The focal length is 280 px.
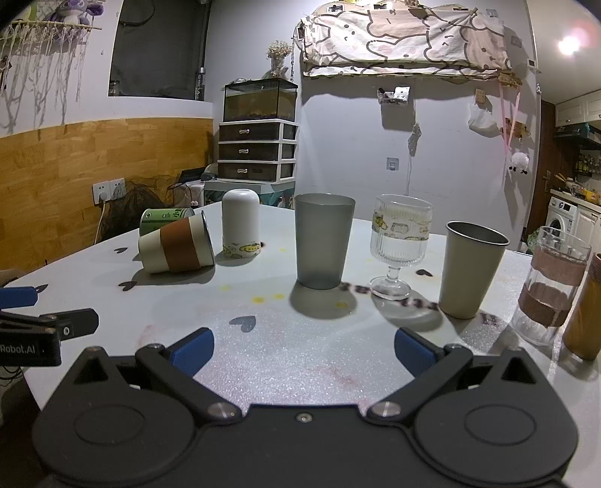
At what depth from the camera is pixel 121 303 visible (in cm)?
29.1

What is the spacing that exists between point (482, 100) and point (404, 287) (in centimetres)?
108.0

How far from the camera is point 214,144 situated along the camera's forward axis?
1.503 metres

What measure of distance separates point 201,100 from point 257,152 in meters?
0.672

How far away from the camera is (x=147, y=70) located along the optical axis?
0.986 m

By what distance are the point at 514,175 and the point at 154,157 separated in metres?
1.663

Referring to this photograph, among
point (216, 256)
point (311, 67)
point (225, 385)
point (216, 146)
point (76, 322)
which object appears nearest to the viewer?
point (76, 322)

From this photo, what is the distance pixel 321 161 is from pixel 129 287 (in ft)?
3.738

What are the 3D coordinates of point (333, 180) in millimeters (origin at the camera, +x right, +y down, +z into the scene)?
(129, -385, 1302)

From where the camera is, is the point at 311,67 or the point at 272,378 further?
the point at 311,67

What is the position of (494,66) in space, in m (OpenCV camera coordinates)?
(0.784, -0.811, 0.750)

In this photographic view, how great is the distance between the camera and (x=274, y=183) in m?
1.185

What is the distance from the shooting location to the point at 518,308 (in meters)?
0.271

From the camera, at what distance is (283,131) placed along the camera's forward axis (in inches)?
44.78

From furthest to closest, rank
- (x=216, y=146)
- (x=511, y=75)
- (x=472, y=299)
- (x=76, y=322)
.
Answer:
(x=216, y=146) > (x=511, y=75) > (x=472, y=299) > (x=76, y=322)

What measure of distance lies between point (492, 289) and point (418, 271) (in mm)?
130

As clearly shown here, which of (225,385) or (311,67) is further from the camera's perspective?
(311,67)

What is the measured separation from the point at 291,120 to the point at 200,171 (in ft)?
1.954

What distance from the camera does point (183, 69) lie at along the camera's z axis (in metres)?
1.199

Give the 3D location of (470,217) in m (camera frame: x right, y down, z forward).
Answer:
(0.733, -0.192, 1.086)

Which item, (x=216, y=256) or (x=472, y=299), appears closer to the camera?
(x=472, y=299)

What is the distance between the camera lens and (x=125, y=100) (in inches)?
35.35

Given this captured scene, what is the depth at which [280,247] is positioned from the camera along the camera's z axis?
0.491 meters
